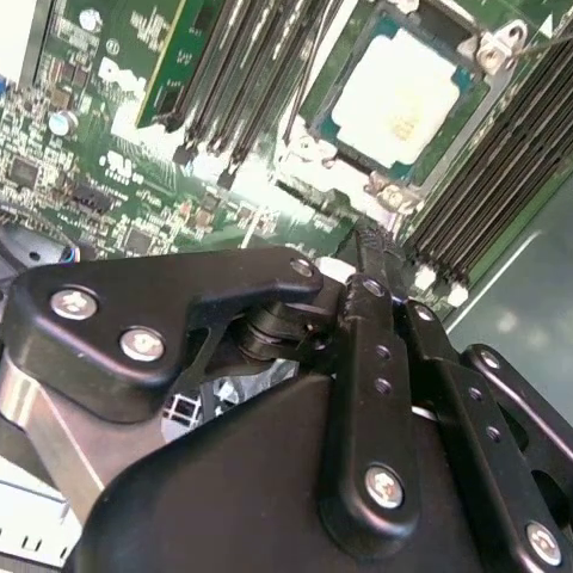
check: width of the cpu near (398, 97) < 9.4 centimetres? Yes or no?
yes
camera to the cpu near (398, 97) distance pls
Roughly is fine.
approx. 19 centimetres
